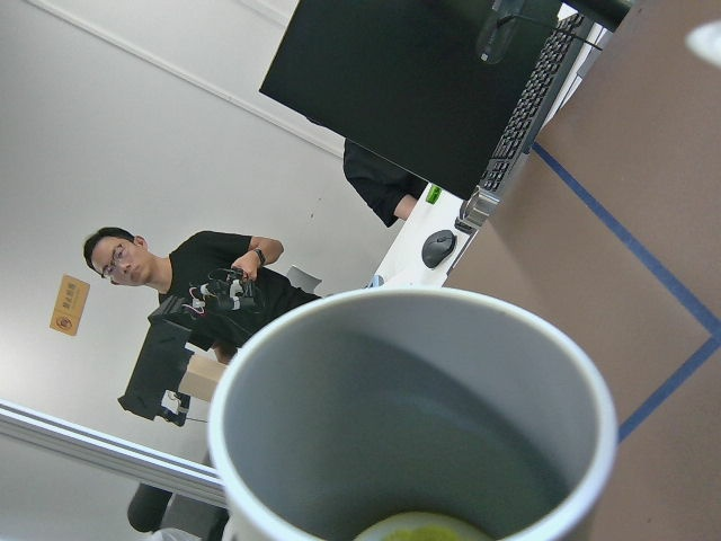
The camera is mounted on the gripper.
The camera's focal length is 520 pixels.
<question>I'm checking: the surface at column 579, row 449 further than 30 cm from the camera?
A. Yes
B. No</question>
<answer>B</answer>
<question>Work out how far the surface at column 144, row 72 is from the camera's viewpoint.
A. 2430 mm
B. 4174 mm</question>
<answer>A</answer>
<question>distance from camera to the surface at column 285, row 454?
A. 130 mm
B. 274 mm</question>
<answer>A</answer>
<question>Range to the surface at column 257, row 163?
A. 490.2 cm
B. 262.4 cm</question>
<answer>B</answer>
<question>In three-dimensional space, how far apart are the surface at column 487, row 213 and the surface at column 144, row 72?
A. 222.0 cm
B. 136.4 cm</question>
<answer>A</answer>
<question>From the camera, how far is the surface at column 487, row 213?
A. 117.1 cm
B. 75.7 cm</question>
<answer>B</answer>
